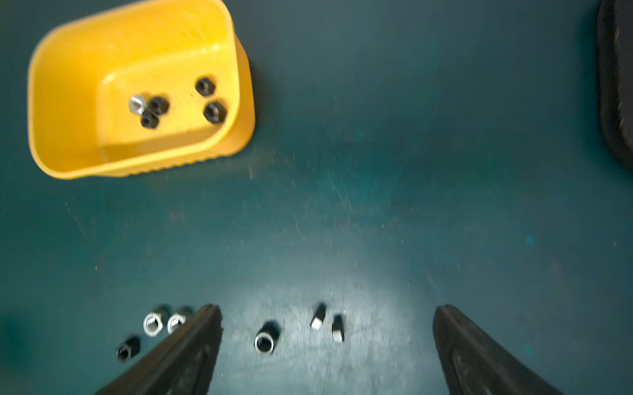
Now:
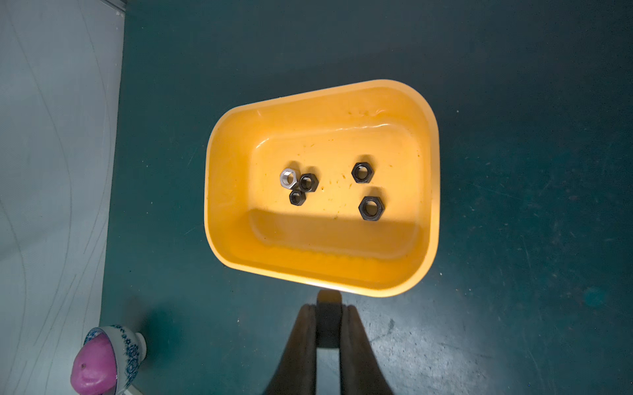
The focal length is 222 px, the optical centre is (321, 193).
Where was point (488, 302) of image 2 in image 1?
[303, 158]
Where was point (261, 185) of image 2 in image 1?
[113, 121]
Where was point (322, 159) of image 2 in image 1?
[170, 85]
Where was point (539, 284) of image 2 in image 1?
[328, 134]
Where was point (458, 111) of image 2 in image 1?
[267, 32]
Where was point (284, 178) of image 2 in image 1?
[132, 103]
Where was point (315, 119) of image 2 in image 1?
[155, 46]
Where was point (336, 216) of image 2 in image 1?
[189, 130]
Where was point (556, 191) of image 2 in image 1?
[328, 73]
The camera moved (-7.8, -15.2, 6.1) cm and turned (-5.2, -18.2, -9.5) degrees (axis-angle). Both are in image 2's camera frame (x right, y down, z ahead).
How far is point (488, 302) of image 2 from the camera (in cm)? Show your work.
Match in image 1: (303, 158)
Lens distortion: small, but non-square pixels can throw off triangulation
Depth ≈ 19.8 cm
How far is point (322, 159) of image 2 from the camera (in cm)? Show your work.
Match in image 1: (170, 85)
Lens distortion: small, but non-square pixels can throw off triangulation
Depth ≈ 27.2 cm
